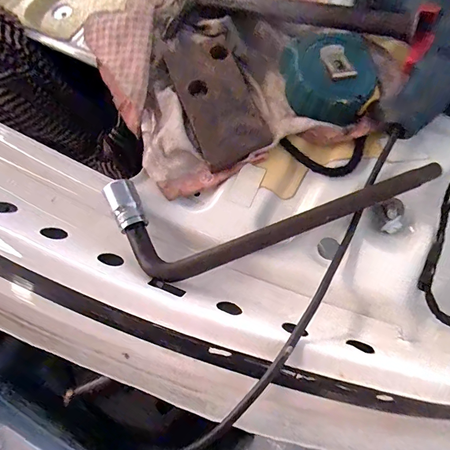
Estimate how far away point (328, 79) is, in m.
0.286
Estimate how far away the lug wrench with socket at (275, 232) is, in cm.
28.3
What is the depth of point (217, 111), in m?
0.307
